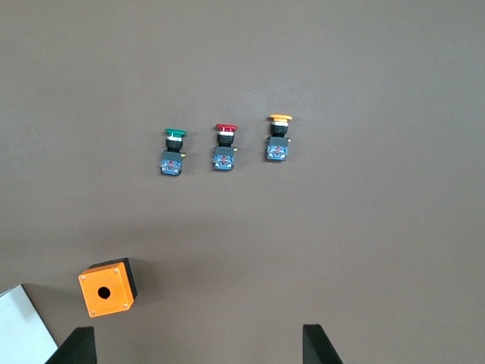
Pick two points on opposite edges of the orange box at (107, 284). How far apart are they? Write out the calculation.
Real size ≈ 8.8 cm
Endpoints: (101, 263), (115, 312)
Size in pixels = √((115 - 101)² + (312 - 263)²) = 51 px
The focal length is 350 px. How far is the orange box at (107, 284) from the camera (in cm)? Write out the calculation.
Distance from the camera = focal length × real size / size in pixels = 350 × 8.8 / 51 = 60.4 cm
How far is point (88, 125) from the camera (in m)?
0.624
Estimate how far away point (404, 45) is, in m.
0.608
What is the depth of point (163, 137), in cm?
62.7
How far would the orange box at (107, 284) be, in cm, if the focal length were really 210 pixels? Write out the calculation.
Distance from the camera = focal length × real size / size in pixels = 210 × 8.8 / 51 = 36.2 cm
